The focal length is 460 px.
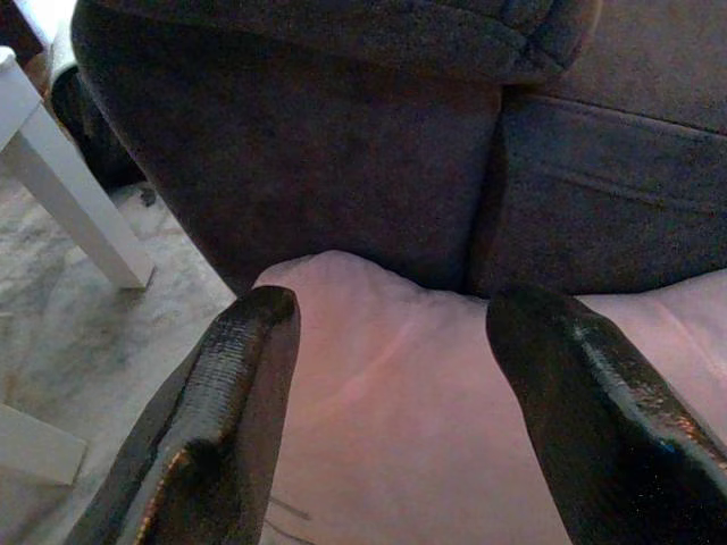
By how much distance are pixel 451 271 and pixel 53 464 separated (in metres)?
0.523

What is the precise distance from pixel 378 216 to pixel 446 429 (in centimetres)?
15.0

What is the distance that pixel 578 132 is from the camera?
10.03 inches

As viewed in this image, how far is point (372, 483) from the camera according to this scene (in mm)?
328

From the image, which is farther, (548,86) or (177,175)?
(177,175)

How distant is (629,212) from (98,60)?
308mm

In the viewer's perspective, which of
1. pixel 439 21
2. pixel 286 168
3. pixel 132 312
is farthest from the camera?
pixel 132 312

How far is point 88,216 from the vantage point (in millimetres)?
599

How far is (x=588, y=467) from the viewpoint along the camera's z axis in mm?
67

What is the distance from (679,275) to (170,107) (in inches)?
13.40

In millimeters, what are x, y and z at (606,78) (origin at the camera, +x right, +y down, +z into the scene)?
(132, -106, 250)

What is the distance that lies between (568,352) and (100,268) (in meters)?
0.758

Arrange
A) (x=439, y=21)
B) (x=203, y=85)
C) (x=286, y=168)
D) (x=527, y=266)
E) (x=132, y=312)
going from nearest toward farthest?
(x=439, y=21) → (x=203, y=85) → (x=286, y=168) → (x=527, y=266) → (x=132, y=312)

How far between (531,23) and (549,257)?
0.545 ft

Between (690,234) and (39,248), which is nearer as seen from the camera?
(690,234)

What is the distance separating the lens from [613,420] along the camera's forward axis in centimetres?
6.1

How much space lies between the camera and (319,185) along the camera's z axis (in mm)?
294

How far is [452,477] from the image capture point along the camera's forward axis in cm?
31.2

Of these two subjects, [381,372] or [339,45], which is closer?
[339,45]

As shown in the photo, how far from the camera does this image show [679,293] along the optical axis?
30.8 centimetres

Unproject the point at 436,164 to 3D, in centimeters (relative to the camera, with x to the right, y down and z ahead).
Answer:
(4.2, -6.5, 27.6)

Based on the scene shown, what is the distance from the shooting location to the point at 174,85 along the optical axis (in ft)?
0.781

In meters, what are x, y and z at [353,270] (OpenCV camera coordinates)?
(-0.009, -0.001, 0.330)
